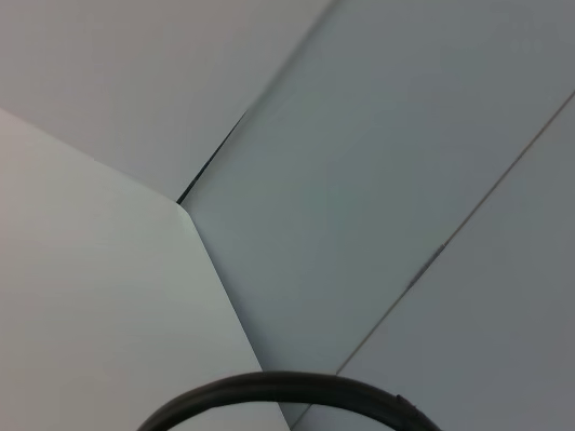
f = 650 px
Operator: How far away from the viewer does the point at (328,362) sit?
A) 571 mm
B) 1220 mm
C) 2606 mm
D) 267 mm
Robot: A
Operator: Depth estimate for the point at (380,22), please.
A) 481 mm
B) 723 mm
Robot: B
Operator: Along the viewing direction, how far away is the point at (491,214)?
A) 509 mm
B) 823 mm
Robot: A
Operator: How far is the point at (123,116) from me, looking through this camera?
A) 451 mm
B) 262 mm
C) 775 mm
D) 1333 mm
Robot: C
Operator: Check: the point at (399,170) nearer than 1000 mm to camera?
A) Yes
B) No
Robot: A
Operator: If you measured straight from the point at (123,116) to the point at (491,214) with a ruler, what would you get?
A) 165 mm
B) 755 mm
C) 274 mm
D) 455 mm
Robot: D
